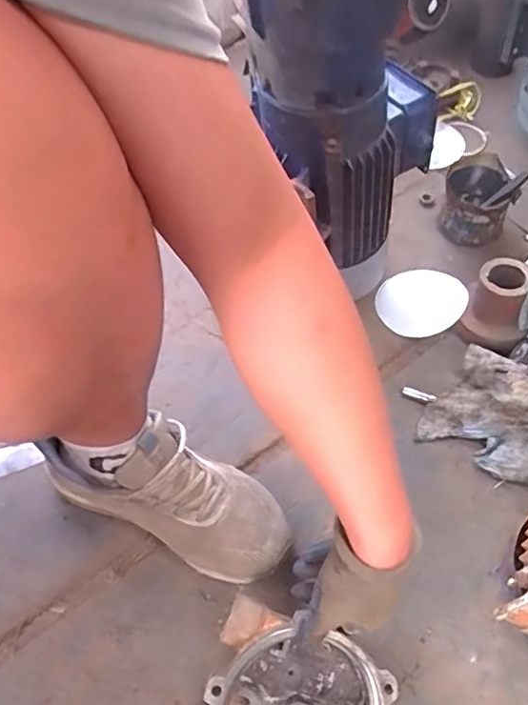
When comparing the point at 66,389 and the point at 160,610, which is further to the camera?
the point at 160,610

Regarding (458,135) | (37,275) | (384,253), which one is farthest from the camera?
(458,135)

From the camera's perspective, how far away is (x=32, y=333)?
251 mm

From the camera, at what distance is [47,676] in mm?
557

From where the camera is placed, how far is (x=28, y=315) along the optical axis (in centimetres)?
24.2

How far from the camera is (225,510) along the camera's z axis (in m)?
0.57

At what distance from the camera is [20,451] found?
0.71m

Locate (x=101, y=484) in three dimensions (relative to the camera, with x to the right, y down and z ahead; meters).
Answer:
(-0.159, 0.138, 0.556)

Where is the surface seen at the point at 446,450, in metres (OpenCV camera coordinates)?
(0.235, 0.127, 0.647)

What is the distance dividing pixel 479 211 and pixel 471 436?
1.108 ft

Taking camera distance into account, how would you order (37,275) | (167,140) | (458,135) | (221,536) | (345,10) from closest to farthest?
(37,275)
(167,140)
(345,10)
(221,536)
(458,135)

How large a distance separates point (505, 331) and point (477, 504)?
0.24 m

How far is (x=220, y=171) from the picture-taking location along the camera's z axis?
11.57 inches

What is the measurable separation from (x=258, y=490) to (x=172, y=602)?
0.509 feet

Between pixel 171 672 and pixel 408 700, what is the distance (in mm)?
252

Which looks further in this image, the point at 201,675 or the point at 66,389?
the point at 201,675

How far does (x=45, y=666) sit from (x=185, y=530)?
20.8 centimetres

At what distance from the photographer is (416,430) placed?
668 millimetres

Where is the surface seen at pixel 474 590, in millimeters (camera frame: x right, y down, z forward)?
(241, 273, 551)

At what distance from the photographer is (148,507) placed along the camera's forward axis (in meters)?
0.56

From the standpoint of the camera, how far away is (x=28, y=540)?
64.6 cm

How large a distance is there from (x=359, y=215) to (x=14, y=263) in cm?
49.8

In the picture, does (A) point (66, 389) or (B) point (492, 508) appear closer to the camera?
(A) point (66, 389)
